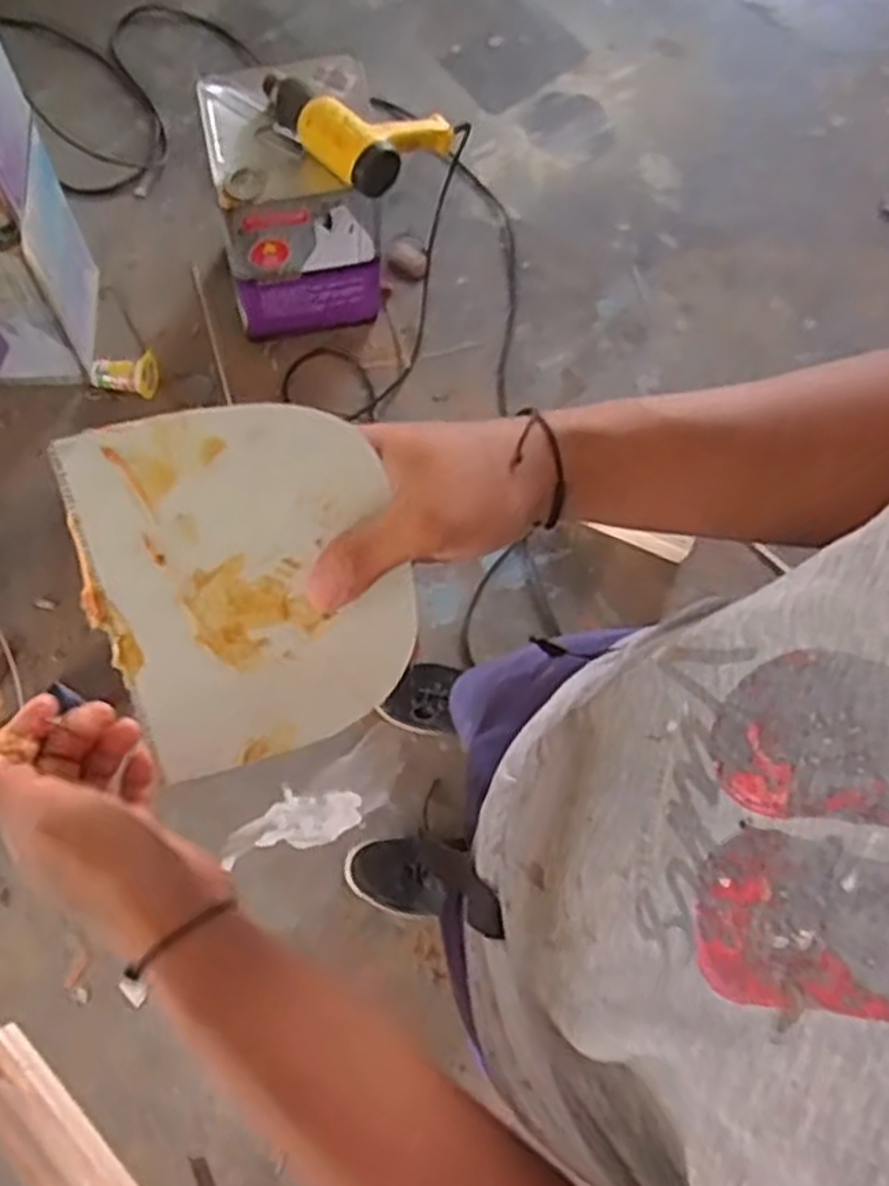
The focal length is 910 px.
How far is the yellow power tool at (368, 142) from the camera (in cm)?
125.2
